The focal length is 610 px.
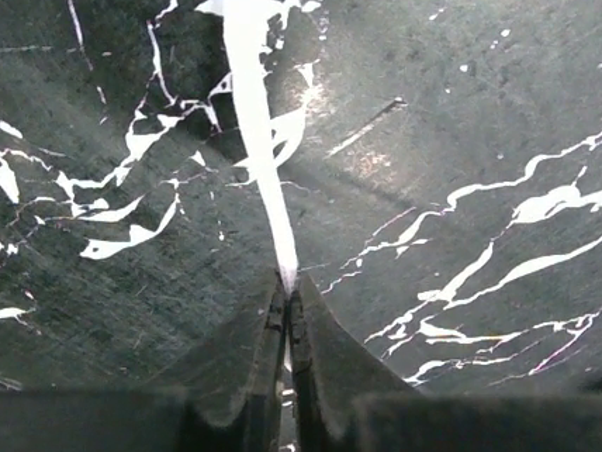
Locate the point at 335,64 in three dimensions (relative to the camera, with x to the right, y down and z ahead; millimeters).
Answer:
(8, -39, 145)

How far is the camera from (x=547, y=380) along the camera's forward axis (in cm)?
26.2

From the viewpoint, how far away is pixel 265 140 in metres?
0.158

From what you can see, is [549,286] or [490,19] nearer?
[490,19]

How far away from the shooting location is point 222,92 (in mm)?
146

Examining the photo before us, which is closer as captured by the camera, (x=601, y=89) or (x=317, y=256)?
(x=601, y=89)

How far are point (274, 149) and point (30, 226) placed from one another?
0.071 m

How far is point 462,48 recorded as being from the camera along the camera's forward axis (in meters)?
0.147

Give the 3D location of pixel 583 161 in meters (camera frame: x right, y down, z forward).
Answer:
(0.082, -0.019, 0.177)

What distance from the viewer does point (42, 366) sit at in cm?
21.1

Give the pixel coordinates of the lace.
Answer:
[252, 49]

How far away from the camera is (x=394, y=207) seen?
7.08 inches

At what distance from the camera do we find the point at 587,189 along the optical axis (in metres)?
0.185

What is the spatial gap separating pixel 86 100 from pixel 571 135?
0.130 m

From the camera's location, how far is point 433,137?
16.4cm

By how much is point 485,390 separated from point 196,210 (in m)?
0.158

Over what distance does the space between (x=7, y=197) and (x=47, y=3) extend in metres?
0.057

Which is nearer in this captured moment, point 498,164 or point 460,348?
point 498,164
